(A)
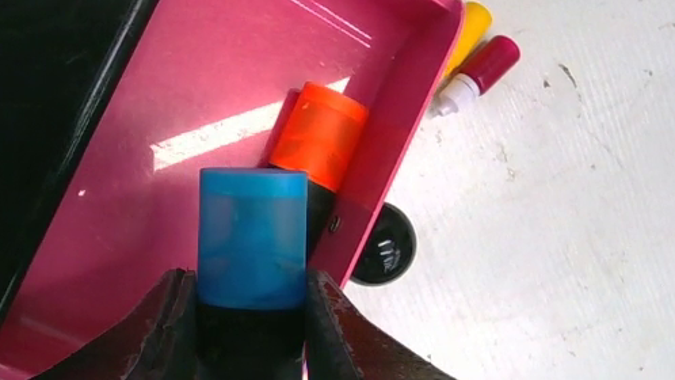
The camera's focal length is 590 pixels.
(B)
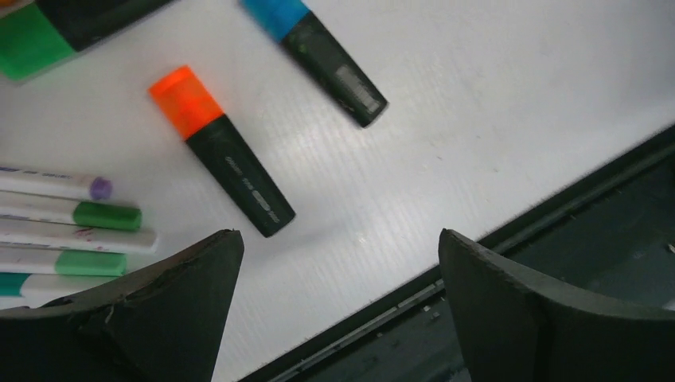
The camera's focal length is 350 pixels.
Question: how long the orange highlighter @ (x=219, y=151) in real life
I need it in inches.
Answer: 4.1 inches

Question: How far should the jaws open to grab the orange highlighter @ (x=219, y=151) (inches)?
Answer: 1.0 inches

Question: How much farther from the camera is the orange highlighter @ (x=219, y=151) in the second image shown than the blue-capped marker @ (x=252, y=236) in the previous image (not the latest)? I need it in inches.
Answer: 2.4 inches

